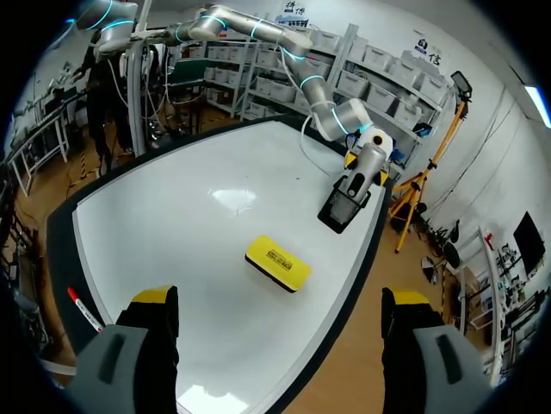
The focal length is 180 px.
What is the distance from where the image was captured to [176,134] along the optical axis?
46.75 inches

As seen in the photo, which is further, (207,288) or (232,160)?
(232,160)

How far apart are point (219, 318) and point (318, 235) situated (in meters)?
0.258

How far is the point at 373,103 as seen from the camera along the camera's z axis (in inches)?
56.00

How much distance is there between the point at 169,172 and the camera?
1.313ft

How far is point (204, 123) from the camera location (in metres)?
2.286

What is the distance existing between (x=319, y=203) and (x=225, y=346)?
15.05 inches

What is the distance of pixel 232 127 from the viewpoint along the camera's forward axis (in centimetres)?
64.5

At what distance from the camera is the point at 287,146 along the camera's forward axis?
634mm

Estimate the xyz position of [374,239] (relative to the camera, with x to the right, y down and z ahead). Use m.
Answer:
(0.246, 0.073, 0.425)

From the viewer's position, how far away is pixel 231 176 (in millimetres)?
445

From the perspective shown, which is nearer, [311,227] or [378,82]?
[311,227]

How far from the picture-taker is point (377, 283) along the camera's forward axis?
1.253 m

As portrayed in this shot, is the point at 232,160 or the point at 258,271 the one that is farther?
the point at 232,160

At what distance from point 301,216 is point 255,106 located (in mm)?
2506

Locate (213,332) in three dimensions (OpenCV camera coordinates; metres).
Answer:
(-0.096, 0.176, 0.209)

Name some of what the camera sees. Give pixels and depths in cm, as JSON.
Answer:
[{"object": "eraser", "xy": [277, 263], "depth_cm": 28.9}, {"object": "holder", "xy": [343, 205], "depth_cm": 36.6}]

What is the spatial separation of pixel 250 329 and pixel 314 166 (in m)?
0.508
